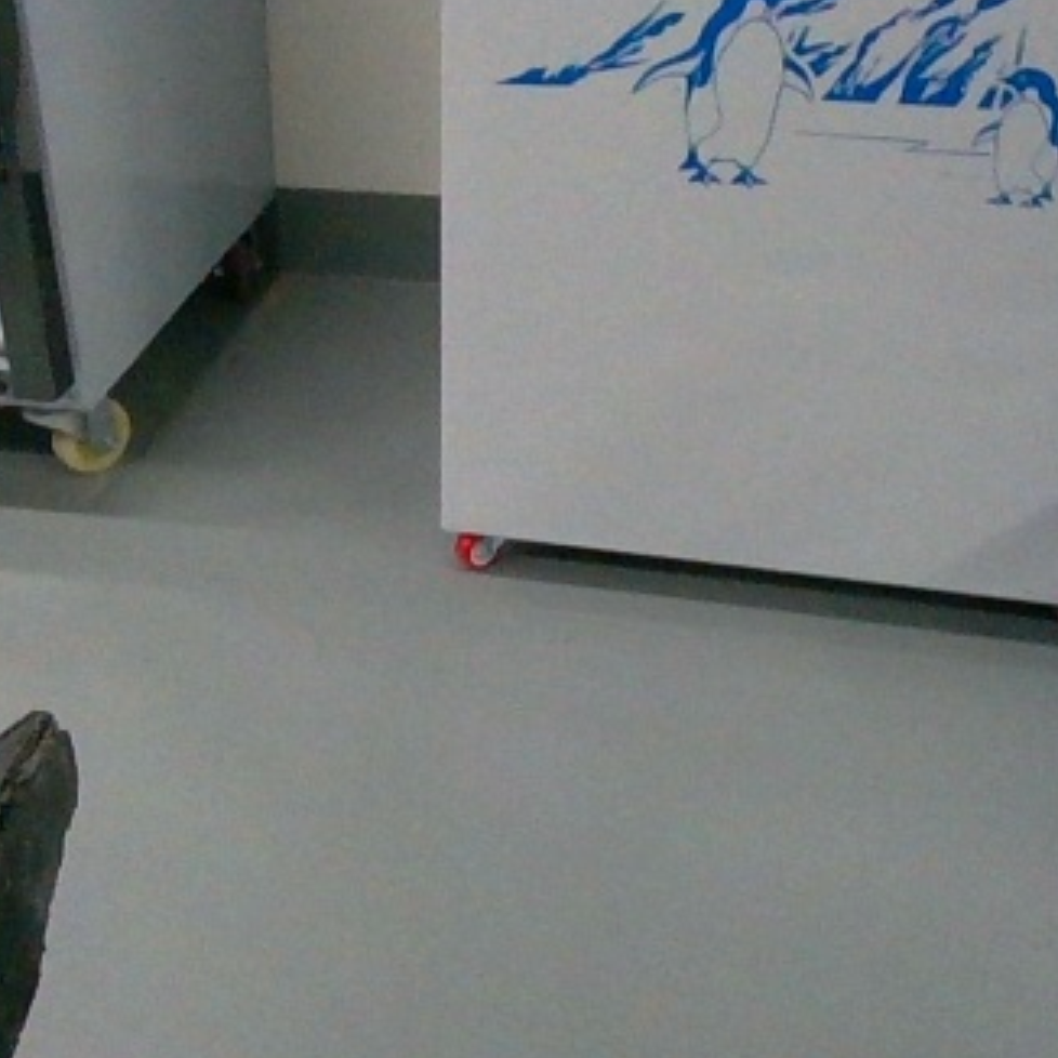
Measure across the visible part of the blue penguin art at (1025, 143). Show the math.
Actual span ≈ 5.9 cm
Edge pixels: (994, 100), (1053, 182)
Span in the image = √((1053 − 994)² + (182 − 100)²) = 101 px
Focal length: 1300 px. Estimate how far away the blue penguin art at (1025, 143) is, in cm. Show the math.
Depth = focal length × actual span / span in the image = 1300 × 5.9 / 101 = 75.9 cm
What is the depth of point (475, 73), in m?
0.765
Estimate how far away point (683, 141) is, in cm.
76.6
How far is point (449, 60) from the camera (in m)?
0.762
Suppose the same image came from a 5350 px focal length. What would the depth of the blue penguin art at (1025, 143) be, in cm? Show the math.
Depth = focal length × actual span / span in the image = 5350 × 5.9 / 101 = 312.5 cm
